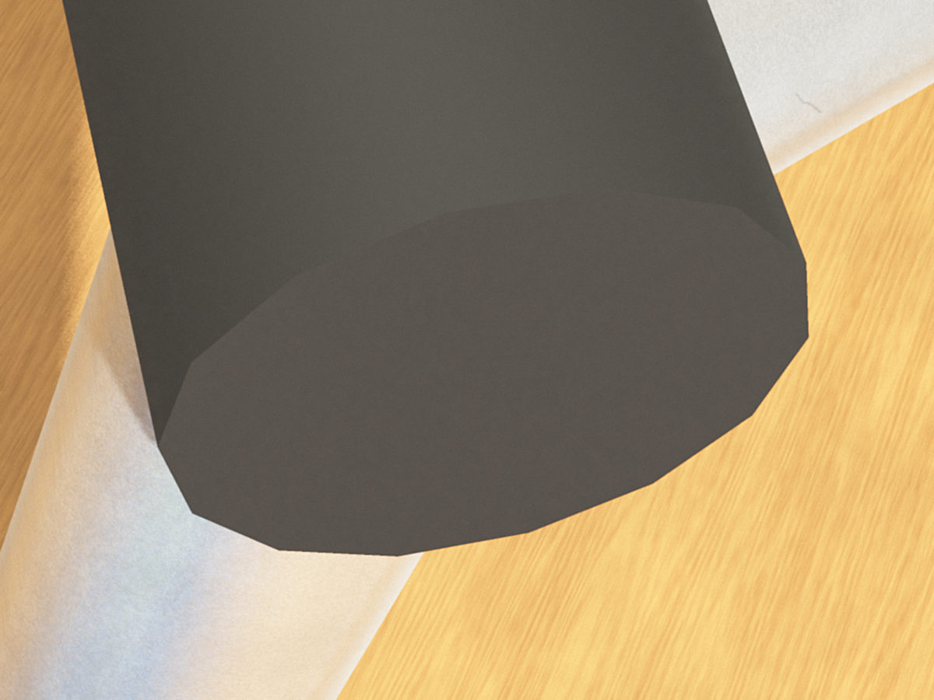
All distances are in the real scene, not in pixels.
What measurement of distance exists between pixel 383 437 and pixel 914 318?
678 millimetres

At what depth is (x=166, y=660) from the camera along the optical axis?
1.352 ft

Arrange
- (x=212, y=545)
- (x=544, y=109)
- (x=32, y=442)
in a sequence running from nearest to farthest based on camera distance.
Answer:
(x=544, y=109)
(x=212, y=545)
(x=32, y=442)

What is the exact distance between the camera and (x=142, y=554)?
0.394m

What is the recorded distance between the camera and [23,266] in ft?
3.141

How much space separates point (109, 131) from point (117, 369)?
5.0 cm

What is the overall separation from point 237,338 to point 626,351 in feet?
0.176

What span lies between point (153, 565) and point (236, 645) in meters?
0.022

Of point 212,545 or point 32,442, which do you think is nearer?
point 212,545

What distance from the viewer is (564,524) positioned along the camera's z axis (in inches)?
36.26

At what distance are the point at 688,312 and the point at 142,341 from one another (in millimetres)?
69

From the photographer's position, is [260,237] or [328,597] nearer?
[260,237]

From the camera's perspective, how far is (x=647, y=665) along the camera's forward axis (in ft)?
2.934

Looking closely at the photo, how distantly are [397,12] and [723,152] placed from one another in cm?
4.3

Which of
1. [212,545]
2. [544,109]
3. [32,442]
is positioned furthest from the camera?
[32,442]

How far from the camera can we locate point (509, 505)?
0.356 meters

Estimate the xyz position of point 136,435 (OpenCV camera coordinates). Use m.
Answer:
(-0.048, 0.013, 0.377)

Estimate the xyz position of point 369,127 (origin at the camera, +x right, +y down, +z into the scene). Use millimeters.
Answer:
(-11, -26, 299)

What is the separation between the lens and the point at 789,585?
3.008 feet

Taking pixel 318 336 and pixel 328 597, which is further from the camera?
pixel 328 597

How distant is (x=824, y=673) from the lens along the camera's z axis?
0.899m

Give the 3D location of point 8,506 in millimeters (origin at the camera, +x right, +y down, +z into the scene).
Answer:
(-161, 55, 903)

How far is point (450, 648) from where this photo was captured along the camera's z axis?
89.1 cm
